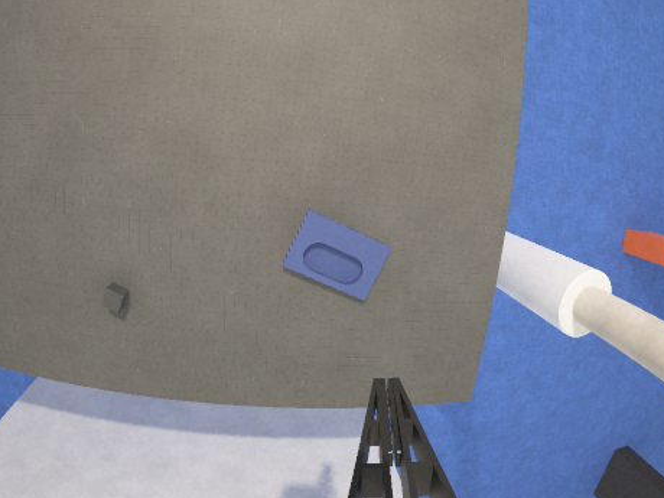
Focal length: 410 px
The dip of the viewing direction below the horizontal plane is 74 degrees.
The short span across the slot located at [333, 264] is 1 in.
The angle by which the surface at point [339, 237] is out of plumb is 90 degrees.
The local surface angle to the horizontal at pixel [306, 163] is 0 degrees.
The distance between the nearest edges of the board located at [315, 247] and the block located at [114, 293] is 6 in.
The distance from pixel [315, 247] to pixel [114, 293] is 8 in.
